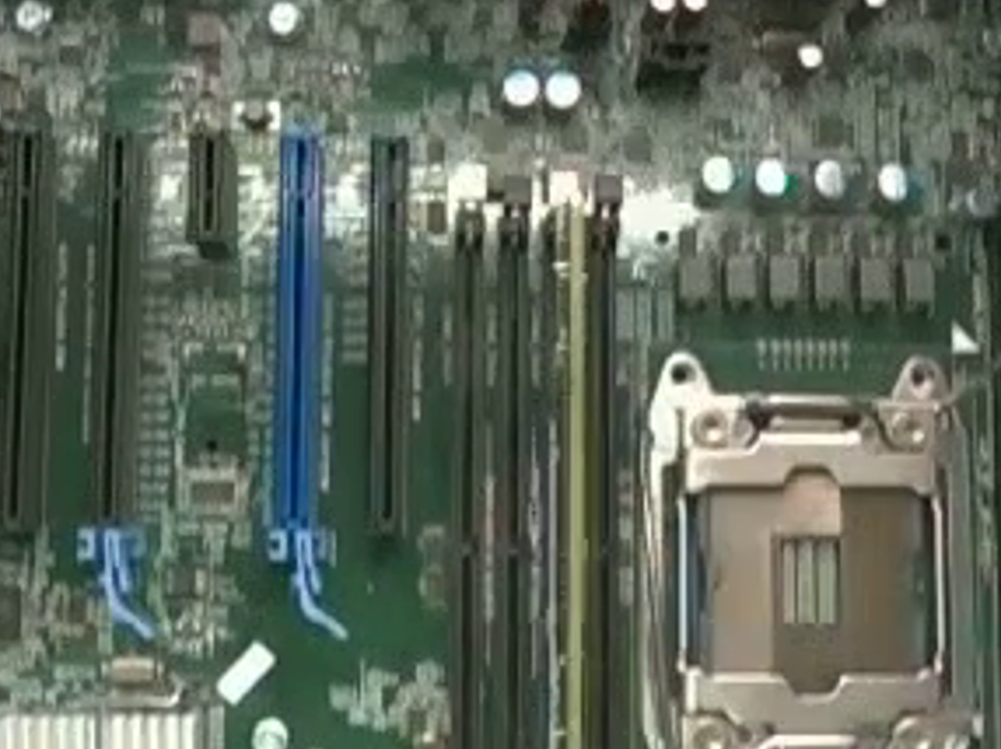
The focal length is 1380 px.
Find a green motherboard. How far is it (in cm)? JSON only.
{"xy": [351, 267], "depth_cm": 31.8}
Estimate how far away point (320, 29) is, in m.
0.32
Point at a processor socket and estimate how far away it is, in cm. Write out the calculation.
Pixel: (796, 505)
Edge pixels: (642, 583), (946, 578)
Span in pixels = √((946 - 642)² + (583 - 578)²) = 304 px
Real span ≈ 7.0 cm
Distance = focal length · real span / span in pixels = 1380 · 7.0 / 304 = 31.8 cm
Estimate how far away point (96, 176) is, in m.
0.32
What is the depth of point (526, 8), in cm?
32.2
